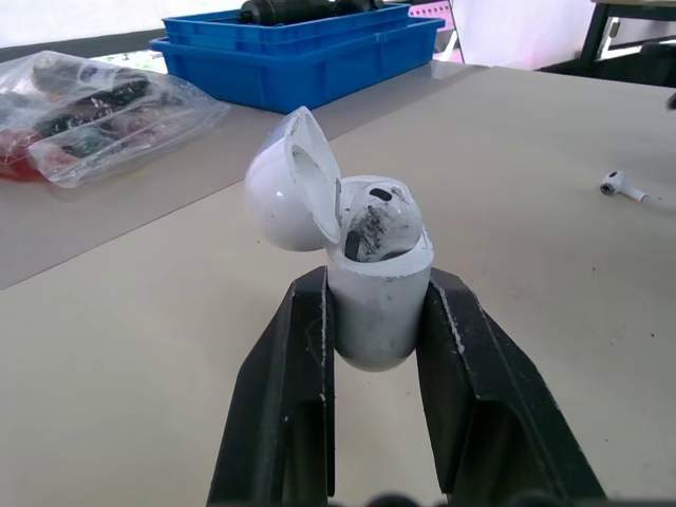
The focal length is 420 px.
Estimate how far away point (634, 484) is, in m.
0.123
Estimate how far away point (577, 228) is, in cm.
24.3
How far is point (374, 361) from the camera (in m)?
0.083
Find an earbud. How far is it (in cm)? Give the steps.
Pixel: (383, 221)
Edge pixels: (346, 219), (423, 227)
Apparent span = √((423 − 346)² + (227 − 219)²) = 77 px
Real span ≈ 1.4 cm
Distance = focal length × real span ÷ apparent span = 420 × 1.4 ÷ 77 = 7.6 cm
